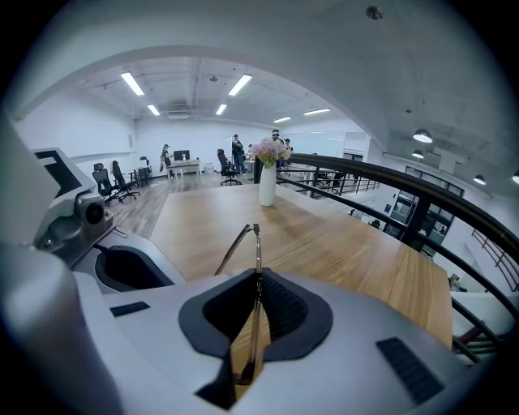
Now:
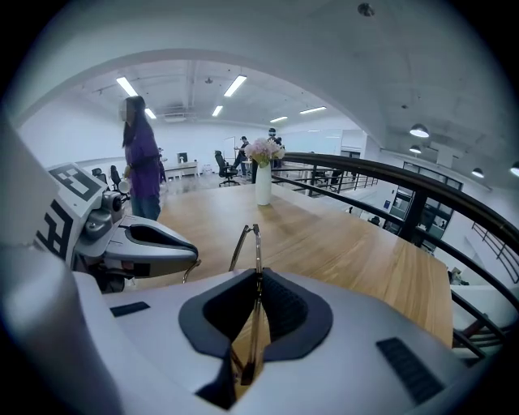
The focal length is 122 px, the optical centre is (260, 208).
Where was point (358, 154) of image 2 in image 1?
[361, 157]
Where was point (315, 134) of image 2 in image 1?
[318, 135]
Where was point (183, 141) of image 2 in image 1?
[186, 138]
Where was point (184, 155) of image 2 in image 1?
[186, 152]
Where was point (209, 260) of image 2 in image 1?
[211, 260]
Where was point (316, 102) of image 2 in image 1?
[320, 104]
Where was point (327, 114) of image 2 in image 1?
[330, 116]
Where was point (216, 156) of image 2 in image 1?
[219, 154]
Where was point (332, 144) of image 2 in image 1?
[335, 146]
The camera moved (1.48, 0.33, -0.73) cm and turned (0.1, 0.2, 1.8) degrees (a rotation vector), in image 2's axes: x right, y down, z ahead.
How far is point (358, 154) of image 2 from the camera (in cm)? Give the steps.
In image 1: (361, 157)
Lens distortion: too large to triangulate
Depth ~ 341.7 cm
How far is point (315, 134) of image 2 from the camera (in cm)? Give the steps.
In image 1: (318, 135)
Lens distortion: too large to triangulate
Depth ~ 415.8 cm
